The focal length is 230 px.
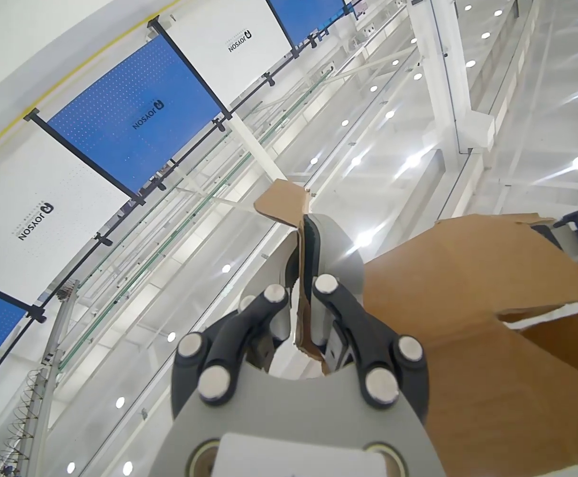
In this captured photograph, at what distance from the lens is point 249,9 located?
2.695m

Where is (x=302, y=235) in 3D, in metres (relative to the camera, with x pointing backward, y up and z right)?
(-0.114, 0.002, 0.008)

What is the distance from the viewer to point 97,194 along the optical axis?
2.329 meters

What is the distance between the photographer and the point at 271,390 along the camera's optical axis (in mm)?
59

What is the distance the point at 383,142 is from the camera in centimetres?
468.1

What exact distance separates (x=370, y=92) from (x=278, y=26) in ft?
10.649

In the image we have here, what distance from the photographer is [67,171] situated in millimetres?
2172

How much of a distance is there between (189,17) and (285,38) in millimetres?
1289

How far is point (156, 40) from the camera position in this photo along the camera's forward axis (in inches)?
91.23

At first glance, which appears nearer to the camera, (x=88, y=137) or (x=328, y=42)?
(x=88, y=137)

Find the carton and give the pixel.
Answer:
(459,322)

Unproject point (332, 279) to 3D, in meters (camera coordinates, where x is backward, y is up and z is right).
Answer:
(-0.089, -0.016, 0.018)

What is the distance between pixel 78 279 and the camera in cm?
454.4

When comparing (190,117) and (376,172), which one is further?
(376,172)

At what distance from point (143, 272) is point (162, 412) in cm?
264.1

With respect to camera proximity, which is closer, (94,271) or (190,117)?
(190,117)

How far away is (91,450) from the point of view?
4.113 metres

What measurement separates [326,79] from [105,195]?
5.082m
